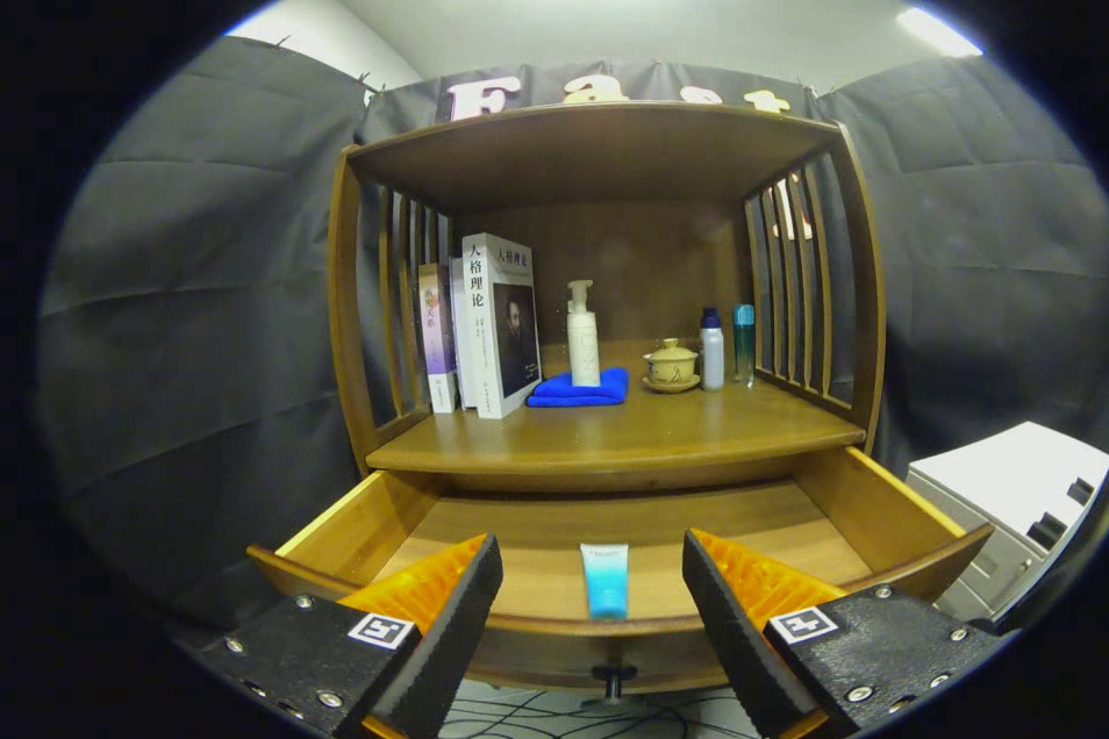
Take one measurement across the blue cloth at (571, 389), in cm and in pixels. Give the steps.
Real size: about 13.6 cm
Opposite edges: (532, 394), (627, 384)
Apparent size = sqrt((627 - 532)^2 + (394 - 384)^2) = 96 px
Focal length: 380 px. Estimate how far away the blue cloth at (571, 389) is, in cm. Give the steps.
Distance from the camera = focal length * real size / apparent size = 380 * 13.6 / 96 = 53.8 cm
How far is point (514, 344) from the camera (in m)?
0.526
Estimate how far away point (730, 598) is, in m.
0.086
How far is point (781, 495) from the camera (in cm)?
40.4
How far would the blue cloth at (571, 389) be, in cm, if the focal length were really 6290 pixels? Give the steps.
Distance from the camera = focal length * real size / apparent size = 6290 * 13.6 / 96 = 891.1 cm
